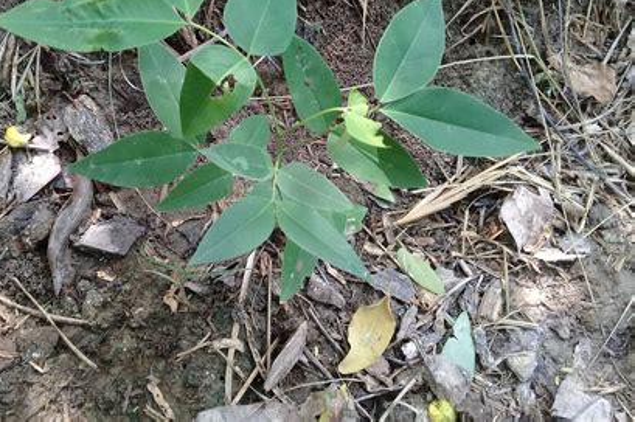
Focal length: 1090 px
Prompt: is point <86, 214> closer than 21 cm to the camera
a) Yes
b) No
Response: b)

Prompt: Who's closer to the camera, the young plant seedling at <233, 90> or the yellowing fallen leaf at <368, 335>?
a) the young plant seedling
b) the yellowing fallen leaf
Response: a)

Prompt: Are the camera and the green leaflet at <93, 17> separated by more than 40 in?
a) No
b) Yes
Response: a)

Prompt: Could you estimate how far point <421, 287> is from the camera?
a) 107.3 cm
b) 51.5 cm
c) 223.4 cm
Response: b)

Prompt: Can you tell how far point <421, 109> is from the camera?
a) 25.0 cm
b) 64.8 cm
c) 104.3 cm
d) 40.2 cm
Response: d)

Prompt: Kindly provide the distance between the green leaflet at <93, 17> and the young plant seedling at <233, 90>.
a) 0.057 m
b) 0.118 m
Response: a)

